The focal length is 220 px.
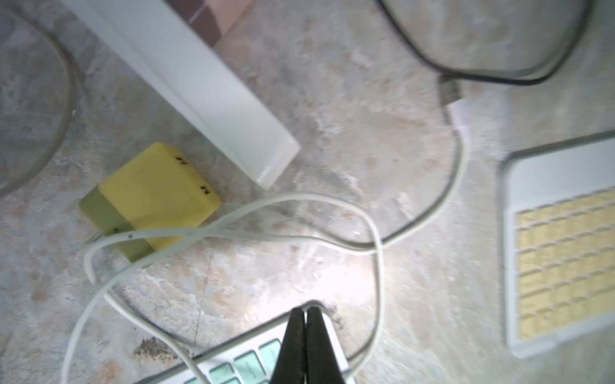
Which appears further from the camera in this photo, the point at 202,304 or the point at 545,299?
the point at 545,299

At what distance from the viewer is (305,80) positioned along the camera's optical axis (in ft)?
0.417

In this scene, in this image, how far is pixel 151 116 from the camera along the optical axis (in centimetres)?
11.9

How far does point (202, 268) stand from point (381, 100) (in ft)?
0.486

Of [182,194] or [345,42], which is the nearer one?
[182,194]

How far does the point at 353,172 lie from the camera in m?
0.138

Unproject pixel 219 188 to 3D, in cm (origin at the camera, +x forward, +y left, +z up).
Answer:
(12.8, 5.0, 0.4)

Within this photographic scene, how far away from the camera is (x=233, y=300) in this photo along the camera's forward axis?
13.9cm

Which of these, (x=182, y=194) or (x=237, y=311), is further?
(x=237, y=311)

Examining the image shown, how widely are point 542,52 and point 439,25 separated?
0.255 ft

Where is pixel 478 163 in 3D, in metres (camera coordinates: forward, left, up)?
(0.149, -0.121, 0.021)

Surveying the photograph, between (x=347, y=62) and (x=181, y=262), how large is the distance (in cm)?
15.1

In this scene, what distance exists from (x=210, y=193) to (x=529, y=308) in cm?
24.6

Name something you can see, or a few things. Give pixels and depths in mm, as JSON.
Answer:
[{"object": "green keyboard", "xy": [249, 364], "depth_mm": 145}]

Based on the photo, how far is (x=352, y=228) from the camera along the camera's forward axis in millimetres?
143

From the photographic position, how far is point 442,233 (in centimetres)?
15.3

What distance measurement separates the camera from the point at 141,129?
11.9cm

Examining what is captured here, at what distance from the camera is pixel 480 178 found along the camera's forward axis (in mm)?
151
